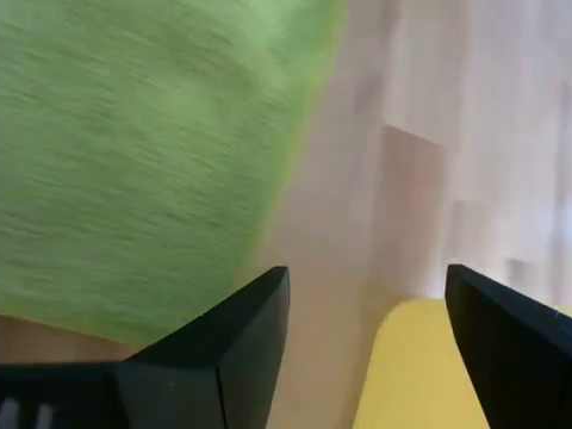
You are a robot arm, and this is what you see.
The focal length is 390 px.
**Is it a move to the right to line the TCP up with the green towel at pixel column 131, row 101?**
no

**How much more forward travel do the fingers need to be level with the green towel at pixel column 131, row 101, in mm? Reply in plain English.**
Measured along the approach axis, the fingertips are short of the green towel at pixel column 131, row 101 by 15 mm.

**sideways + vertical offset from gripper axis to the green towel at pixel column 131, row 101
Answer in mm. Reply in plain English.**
The sideways and vertical offset from the gripper's axis to the green towel at pixel column 131, row 101 is 67 mm left and 48 mm up.

